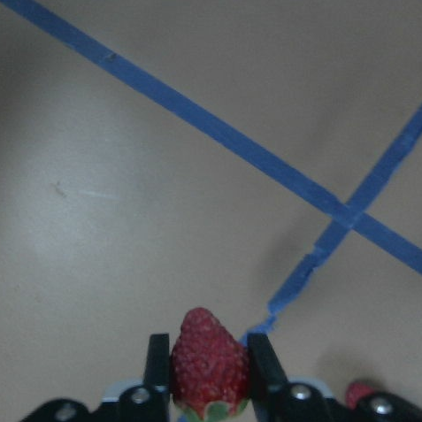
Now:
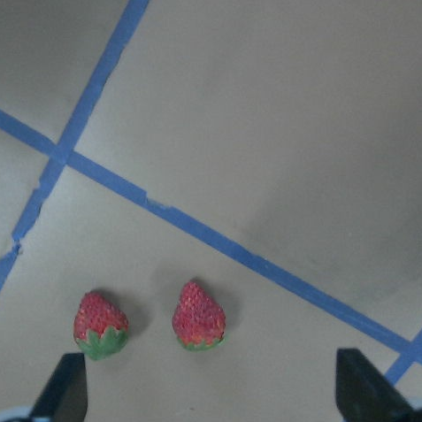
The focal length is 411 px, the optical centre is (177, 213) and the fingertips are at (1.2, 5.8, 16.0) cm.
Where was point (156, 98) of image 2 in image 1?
out of view
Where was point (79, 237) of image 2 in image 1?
[351, 316]
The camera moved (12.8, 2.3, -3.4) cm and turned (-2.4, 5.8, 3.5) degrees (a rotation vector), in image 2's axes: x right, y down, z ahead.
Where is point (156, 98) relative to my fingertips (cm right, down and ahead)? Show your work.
Same point in image 1: out of view, so can't triangulate
Depth ≈ 22.6 cm
Right of the camera = (x - centre x) * depth / focal length = (156 - 177) * 22.6 / 411 = -1.2 cm
Down from the camera = (y - centre y) * depth / focal length = (98 - 213) * 22.6 / 411 = -6.3 cm
From the fingertips = (right, down, depth) - fingertips = (-1.2, -6.3, 22.6) - (1.2, 5.8, 16.0) = (-2.4, -12.1, 6.6) cm
Between the fingers? no
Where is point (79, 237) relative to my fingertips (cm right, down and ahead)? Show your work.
Same point in image 1: (351, 316)
Lens distortion: small
Without the rotation = (351, 316) rotated by (2.4, -5.8, -3.5) degrees = (308, 285)
Disparity in x = 308 - 79 = 229 px
Pixels from centre = 308 - 177 = 131 px
Depth = (focal length * move right - pixels from centre * move ahead) / disparity = (411 * 12.8 - 131 * (-3.4)) / 229 = (5260.8 - (-445.4)) / 229 = 5706.2 / 229 = 24.9 cm
Right of the camera = (x - centre x) * depth / focal length = (79 - 177) * 24.9 / 411 = -5.9 cm
Down from the camera = (y - centre y) * depth / focal length = (237 - 213) * 24.9 / 411 = 1.5 cm
From the fingertips = (right, down, depth) - fingertips = (-5.9, 1.5, 24.9) - (1.2, 5.8, 16.0) = (-7.1, -4.3, 8.9) cm
Between the fingers? no
